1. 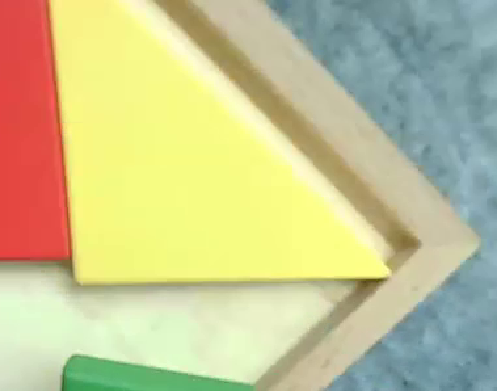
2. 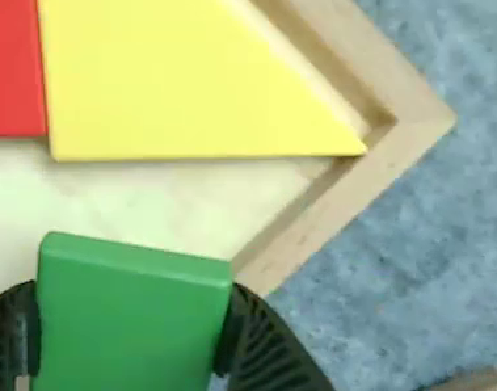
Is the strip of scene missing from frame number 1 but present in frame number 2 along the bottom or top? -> bottom
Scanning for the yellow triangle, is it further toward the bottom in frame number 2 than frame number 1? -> no
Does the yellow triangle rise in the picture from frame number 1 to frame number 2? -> yes
